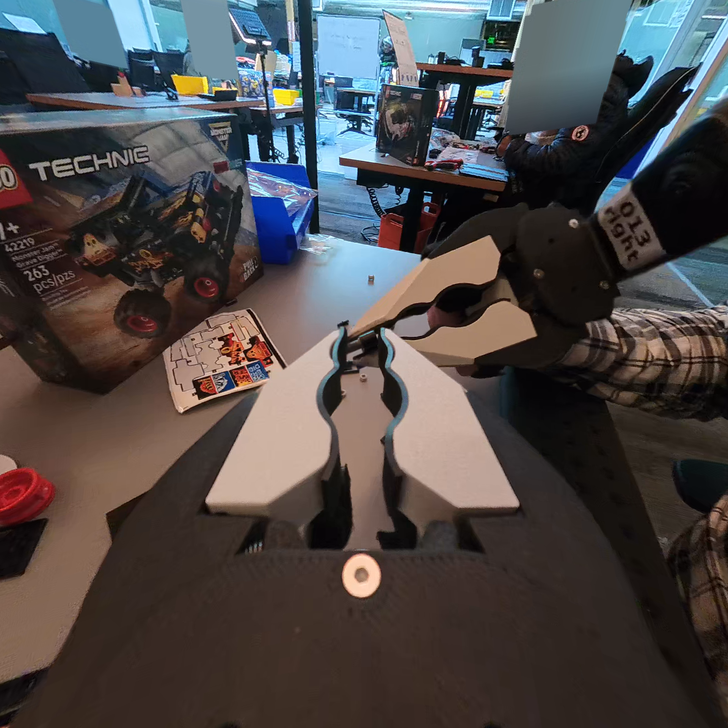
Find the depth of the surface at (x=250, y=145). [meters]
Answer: 3.309 meters
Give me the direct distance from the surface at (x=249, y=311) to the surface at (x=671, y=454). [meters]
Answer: 1.559 meters
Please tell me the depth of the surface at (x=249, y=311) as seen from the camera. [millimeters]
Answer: 386 millimeters
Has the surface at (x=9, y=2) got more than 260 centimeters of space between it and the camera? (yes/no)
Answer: Yes
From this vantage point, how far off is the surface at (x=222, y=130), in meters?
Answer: 0.321 meters
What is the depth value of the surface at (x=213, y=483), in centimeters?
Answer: 6.8 centimeters
